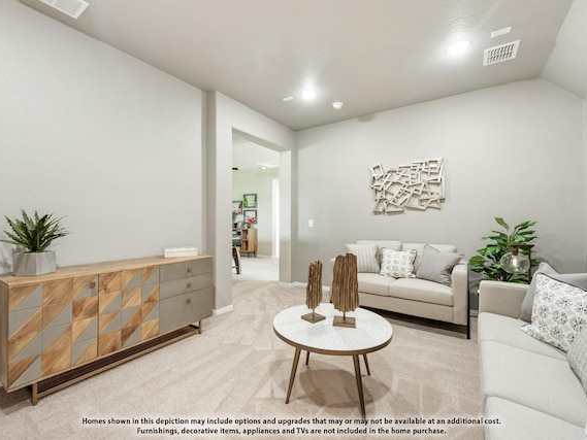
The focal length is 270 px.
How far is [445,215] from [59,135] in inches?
163

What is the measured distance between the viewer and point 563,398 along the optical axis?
1.12 metres

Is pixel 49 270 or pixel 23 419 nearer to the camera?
pixel 23 419

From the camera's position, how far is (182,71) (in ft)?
9.68

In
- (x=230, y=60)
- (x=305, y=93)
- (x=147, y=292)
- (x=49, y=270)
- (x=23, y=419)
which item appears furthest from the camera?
(x=305, y=93)

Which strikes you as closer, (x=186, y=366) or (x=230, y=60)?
(x=186, y=366)

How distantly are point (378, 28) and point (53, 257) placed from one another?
10.1ft

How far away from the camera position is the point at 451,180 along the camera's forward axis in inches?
138

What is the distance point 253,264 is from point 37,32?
594 cm

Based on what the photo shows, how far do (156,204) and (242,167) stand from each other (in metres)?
5.63

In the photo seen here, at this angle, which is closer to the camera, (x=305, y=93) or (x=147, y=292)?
(x=147, y=292)

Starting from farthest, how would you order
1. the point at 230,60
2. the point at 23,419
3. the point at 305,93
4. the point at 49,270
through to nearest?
the point at 305,93 > the point at 230,60 > the point at 49,270 > the point at 23,419

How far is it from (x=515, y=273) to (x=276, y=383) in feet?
7.99

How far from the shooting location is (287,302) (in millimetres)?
3820

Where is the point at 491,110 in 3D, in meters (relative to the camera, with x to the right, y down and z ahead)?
(2.37, -1.31, 3.26)

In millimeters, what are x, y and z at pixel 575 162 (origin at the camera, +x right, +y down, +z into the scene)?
(2954, -606, 2862)

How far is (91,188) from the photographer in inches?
93.3

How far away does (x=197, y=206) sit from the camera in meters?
3.29

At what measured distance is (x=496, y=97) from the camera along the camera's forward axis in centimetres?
323

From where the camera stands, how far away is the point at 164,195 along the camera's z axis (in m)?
2.95

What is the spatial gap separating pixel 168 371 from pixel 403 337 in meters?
2.15

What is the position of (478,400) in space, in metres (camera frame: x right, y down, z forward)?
(1.20, 1.17, 1.77)

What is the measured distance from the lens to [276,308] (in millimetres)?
3550
